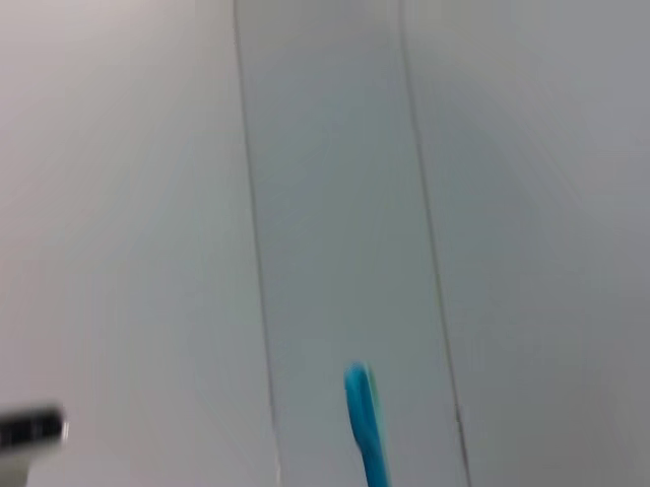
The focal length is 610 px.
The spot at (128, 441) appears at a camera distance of 81 centimeters.
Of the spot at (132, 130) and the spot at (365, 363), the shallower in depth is the spot at (365, 363).
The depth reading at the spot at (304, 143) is 82 centimeters.
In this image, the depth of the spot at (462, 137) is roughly 59 centimeters.
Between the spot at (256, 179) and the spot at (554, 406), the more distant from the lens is the spot at (256, 179).
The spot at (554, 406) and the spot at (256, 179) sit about 56 centimeters from each other.
